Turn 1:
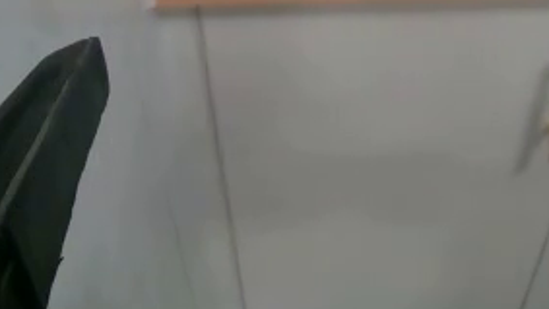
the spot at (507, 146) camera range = 67 centimeters
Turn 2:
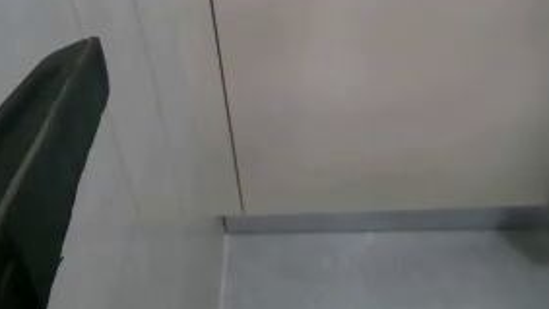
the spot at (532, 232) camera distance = 85 centimeters
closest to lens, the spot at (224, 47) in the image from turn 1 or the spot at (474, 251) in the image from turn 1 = the spot at (224, 47) in the image from turn 1
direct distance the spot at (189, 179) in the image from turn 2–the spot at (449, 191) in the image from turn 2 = 32 centimeters
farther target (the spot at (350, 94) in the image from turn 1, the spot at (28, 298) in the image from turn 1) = the spot at (350, 94) in the image from turn 1
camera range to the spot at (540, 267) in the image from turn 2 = 82 centimeters
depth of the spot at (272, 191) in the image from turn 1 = 72 centimeters
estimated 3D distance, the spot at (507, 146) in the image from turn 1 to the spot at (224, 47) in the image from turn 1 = 32 centimeters
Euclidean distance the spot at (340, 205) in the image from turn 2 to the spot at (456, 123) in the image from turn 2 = 18 centimeters
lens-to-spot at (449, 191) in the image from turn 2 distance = 75 centimeters
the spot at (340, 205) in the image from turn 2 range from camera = 76 centimeters
